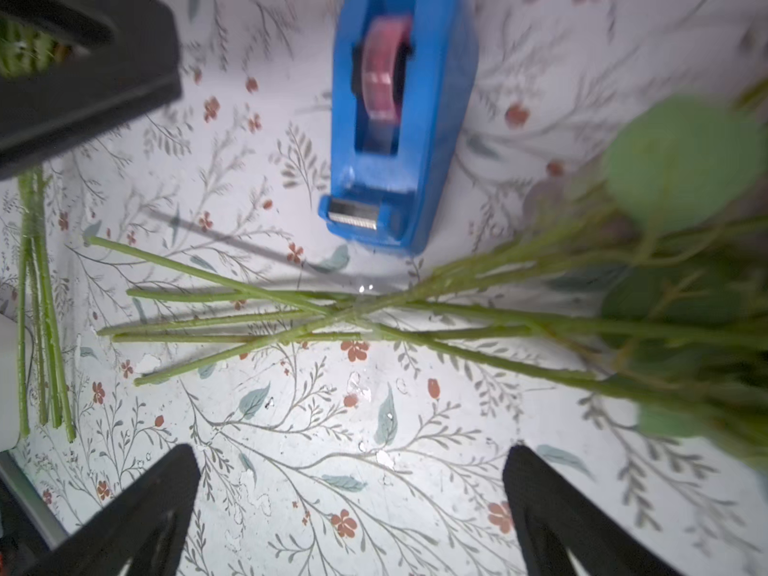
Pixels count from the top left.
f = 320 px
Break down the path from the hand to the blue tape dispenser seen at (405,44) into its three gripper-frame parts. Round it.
2 centimeters to the right, 11 centimeters up, 10 centimeters forward
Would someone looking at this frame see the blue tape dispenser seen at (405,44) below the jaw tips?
no
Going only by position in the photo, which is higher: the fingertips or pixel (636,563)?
the fingertips
